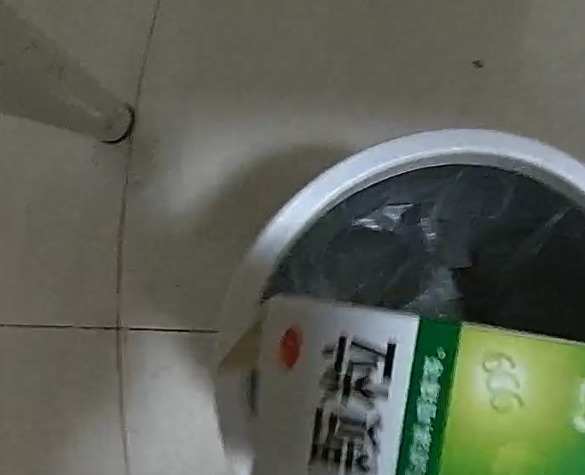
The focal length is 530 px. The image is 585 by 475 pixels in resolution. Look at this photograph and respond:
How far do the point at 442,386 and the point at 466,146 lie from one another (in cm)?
19.1

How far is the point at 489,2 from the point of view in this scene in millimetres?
487

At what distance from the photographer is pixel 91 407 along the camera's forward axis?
488 millimetres

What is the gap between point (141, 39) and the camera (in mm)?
493

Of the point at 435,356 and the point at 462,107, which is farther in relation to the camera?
the point at 462,107

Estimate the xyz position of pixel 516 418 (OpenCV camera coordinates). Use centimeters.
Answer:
(3.8, 3.1, 7.9)

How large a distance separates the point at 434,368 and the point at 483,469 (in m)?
0.020

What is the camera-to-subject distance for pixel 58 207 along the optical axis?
1.610 ft

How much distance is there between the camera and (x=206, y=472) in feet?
1.599

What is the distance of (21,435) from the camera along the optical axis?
48.9cm

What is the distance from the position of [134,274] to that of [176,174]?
10.0 cm

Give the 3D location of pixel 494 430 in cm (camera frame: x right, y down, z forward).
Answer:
(3.4, 3.3, 8.0)

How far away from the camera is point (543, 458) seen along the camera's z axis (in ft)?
0.248

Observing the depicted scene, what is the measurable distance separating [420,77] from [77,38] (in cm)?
35.9

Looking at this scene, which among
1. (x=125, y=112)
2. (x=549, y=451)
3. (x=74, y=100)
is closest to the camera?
(x=549, y=451)

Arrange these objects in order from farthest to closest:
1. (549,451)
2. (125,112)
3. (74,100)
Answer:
(125,112)
(74,100)
(549,451)

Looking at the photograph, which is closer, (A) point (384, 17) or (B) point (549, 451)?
(B) point (549, 451)

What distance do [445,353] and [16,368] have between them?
52.9cm

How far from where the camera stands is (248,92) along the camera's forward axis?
490 millimetres

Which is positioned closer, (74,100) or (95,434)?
(74,100)

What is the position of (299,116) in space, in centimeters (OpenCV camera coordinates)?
(0.2, -11.4, 48.9)

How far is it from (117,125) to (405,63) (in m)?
0.276

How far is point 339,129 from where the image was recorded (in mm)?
489
